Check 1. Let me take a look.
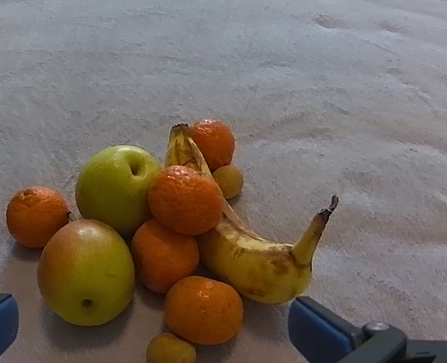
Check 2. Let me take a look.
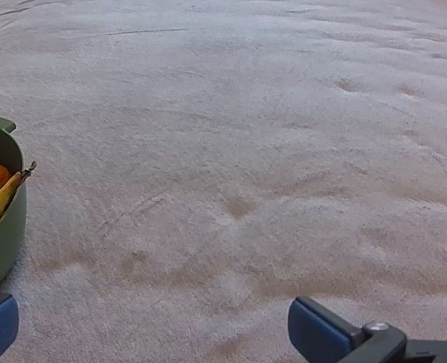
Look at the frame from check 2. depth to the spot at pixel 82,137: 45.8cm
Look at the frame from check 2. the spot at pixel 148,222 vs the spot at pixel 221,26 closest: the spot at pixel 148,222
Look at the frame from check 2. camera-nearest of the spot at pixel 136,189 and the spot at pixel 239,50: the spot at pixel 136,189
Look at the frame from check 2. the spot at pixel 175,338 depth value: 27.8cm
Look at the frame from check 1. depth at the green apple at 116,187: 26.4cm
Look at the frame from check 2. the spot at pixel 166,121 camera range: 48.9cm
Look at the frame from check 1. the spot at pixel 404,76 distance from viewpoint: 46.5cm
